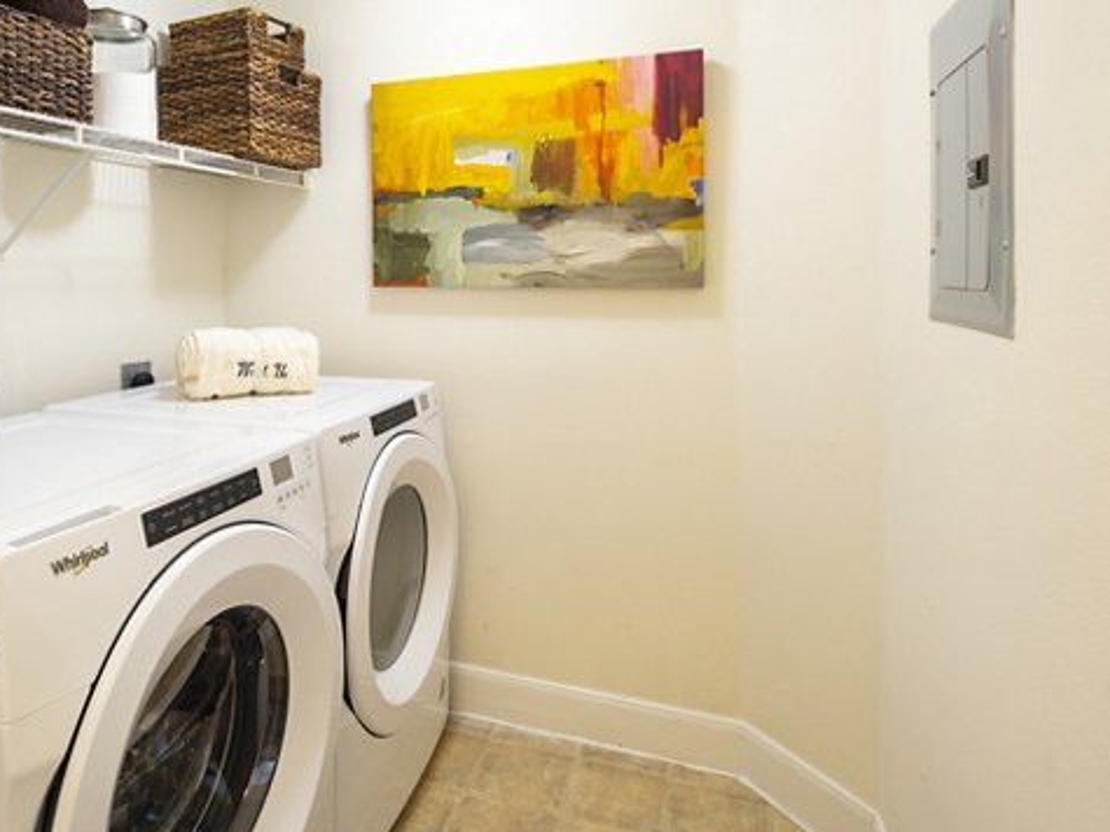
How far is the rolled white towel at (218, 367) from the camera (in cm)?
175.5
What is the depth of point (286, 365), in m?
1.851
